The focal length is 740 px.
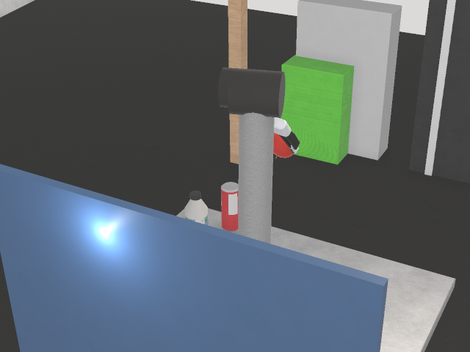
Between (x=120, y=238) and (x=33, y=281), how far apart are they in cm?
30.1

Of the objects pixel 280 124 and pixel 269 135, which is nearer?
pixel 269 135

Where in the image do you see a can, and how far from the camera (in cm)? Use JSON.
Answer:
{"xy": [230, 206], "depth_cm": 203.2}

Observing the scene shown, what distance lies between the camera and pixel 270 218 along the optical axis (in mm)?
1487

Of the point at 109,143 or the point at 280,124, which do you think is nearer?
the point at 280,124

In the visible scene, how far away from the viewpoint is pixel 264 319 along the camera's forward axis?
1.254 m

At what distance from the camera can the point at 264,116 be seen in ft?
4.501

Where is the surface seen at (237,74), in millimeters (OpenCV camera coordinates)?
(5, -185, 1358)

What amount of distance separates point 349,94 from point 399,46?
1997 mm

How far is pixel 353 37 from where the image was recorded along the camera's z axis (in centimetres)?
396.5

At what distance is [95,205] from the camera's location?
4.378 ft

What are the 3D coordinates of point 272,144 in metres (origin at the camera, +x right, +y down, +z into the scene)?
(0.070, -0.059, 1.412)

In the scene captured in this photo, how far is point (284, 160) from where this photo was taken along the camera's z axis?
4.240 m

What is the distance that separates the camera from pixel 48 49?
19.338 feet

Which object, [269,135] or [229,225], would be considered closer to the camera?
[269,135]

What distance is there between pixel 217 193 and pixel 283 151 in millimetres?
2118

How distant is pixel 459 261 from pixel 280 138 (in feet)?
6.131

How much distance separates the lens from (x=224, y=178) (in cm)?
406.2
